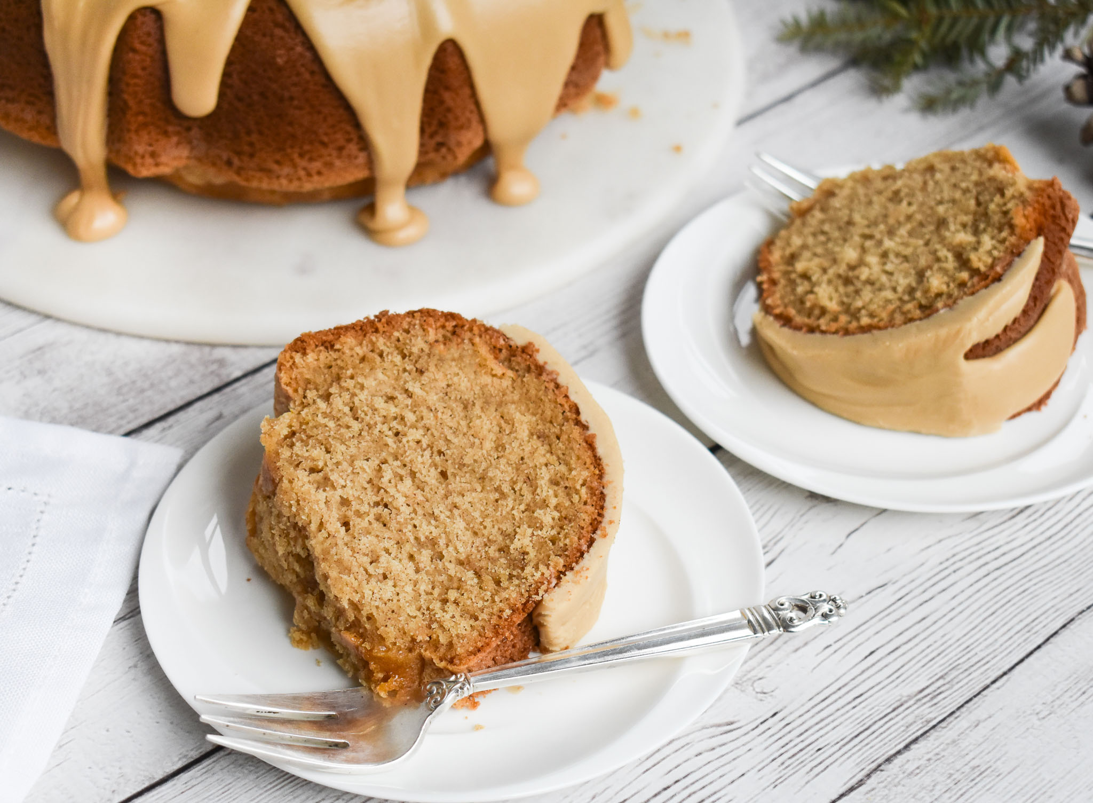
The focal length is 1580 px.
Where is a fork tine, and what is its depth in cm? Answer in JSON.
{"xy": [275, 733], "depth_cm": 38.7}
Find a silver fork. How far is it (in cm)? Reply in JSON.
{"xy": [404, 726], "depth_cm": 39.0}
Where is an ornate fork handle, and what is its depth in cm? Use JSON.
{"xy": [651, 643], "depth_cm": 40.5}
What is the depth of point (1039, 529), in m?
0.472
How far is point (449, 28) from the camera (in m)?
0.500
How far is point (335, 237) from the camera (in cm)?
55.1
